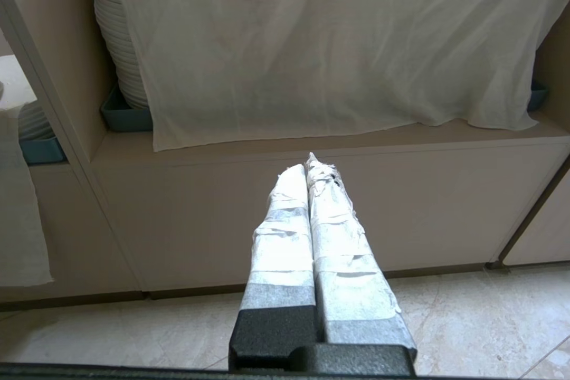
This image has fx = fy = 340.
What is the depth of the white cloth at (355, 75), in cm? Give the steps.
True size ≈ 63.8 cm
Endpoints: (142, 75), (531, 75)
Size in the image = 531 - 142 = 389 px
Distance from the camera = focal length * true size / size in the image = 340 * 63.8 / 389 = 55.8 cm
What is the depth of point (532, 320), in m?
0.75
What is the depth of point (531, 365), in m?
0.68
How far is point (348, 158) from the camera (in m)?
0.57
